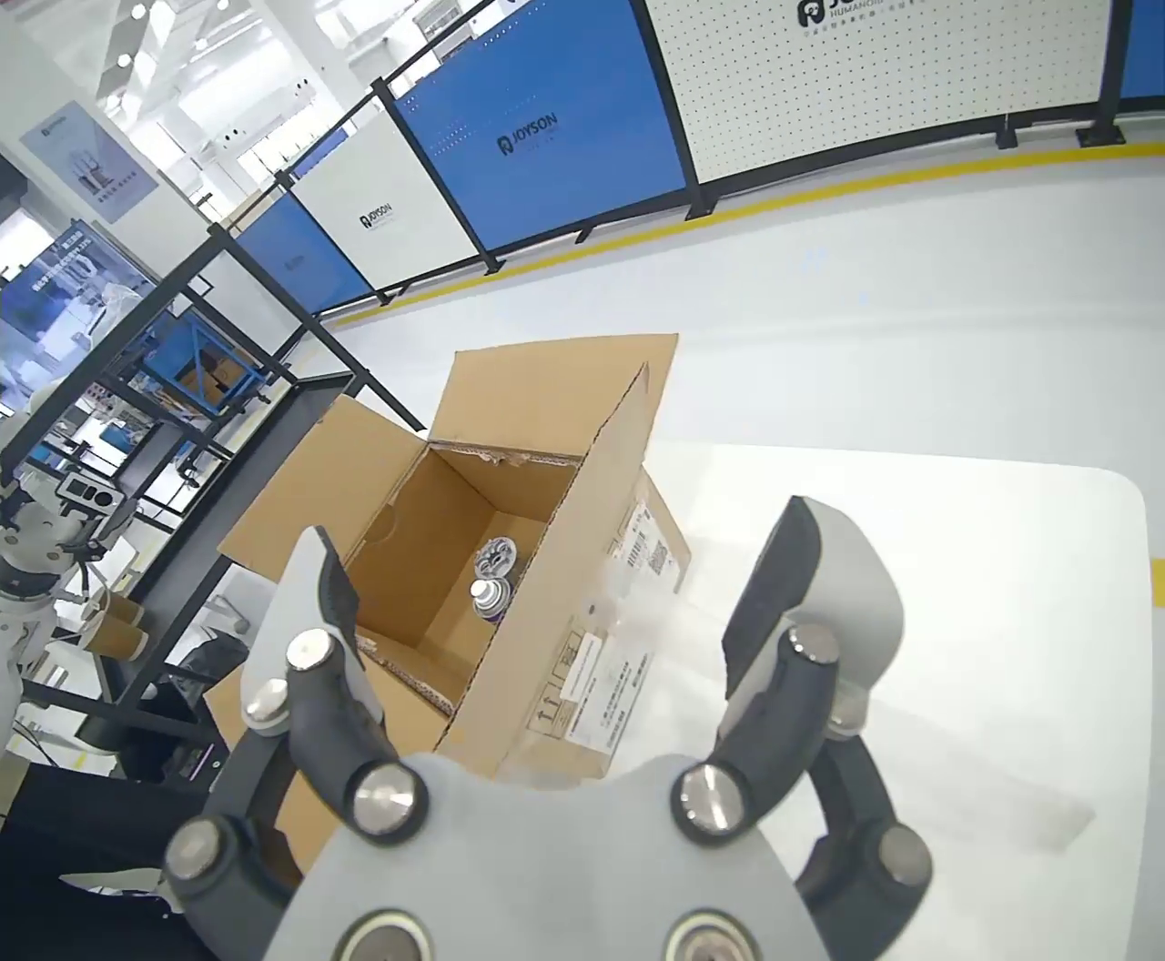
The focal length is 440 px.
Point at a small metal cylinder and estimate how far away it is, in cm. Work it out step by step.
Pixel: (491, 595)
Endpoints: (491, 578), (491, 622)
Span in the image = 622 - 578 = 44 px
Physical span ≈ 4.2 cm
Depth = focal length * physical span / span in the image = 440 * 4.2 / 44 = 42.0 cm
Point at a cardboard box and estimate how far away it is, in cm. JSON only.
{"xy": [535, 445], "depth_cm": 42.1}
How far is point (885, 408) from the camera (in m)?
1.113
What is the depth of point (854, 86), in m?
1.429
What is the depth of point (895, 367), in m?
1.159
